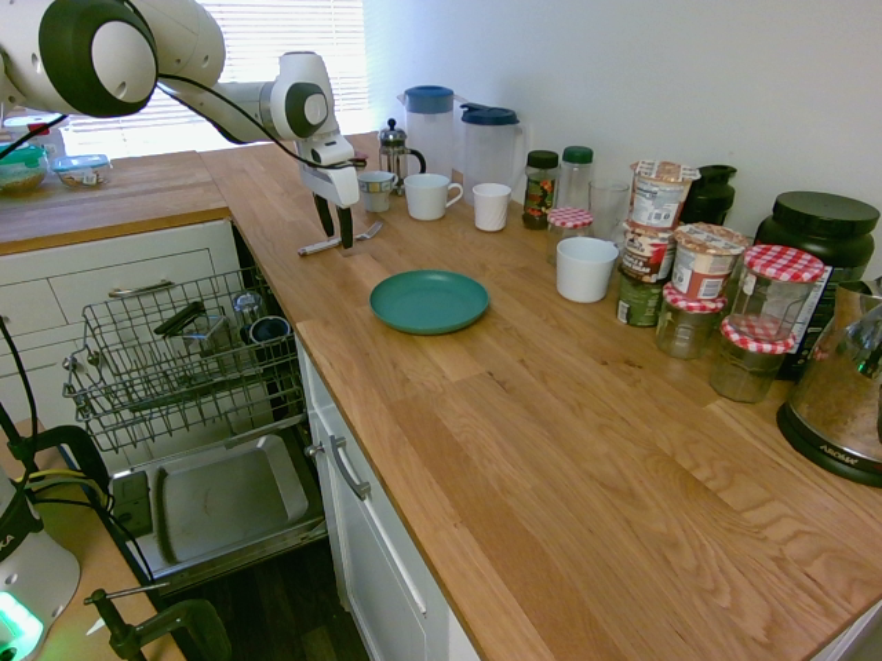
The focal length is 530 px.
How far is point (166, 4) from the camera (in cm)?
57.4
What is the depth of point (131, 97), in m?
0.508
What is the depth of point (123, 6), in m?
0.491
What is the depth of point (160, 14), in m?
0.571
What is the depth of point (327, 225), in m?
1.112
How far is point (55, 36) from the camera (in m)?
0.451
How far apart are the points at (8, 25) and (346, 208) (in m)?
0.581
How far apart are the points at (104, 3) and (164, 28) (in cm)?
11.6
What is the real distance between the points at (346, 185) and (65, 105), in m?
0.487
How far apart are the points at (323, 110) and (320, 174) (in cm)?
13.8
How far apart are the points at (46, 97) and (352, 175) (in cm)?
50.6
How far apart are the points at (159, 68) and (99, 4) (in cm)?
15.2
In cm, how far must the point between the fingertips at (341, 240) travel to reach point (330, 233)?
4.2
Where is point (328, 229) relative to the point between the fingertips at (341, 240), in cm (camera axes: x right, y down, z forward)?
-3.0, -2.6, 1.9
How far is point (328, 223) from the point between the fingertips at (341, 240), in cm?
4.9
